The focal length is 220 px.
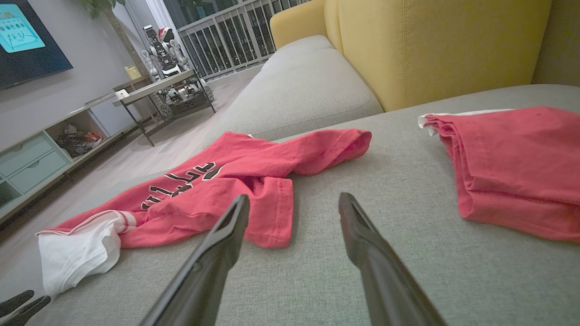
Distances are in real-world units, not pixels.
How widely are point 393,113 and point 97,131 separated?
282.6 cm

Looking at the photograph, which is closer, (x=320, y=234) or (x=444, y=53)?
(x=320, y=234)

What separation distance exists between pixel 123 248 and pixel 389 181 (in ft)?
1.161

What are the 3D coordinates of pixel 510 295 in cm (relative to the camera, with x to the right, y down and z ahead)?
(14.8, 7.7, 14.3)

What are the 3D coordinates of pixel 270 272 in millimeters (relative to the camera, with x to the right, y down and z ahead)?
(-19, 84, 206)

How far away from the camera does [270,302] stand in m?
0.186

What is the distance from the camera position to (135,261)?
0.272 m

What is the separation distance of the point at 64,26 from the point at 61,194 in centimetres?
192.7

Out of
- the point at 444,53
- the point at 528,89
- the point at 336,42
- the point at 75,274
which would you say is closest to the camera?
the point at 75,274

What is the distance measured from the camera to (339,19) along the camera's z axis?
1.370 m

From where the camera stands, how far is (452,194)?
21.2 cm

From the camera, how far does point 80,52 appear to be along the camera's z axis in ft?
7.925

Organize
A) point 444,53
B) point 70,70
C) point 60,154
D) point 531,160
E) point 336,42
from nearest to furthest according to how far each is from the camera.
point 531,160, point 444,53, point 336,42, point 60,154, point 70,70

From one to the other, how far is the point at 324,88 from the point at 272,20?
2389mm

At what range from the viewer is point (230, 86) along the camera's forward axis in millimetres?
3517

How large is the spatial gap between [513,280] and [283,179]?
208mm

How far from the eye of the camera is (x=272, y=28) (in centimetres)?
250.5

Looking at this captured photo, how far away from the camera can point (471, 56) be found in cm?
44.4

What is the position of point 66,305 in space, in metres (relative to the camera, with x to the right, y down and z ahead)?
(-0.268, 0.149, 0.253)

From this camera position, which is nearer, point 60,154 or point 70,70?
point 60,154

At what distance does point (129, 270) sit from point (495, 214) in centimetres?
37.4

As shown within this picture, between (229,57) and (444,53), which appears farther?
(229,57)

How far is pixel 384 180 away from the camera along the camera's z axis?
252 mm
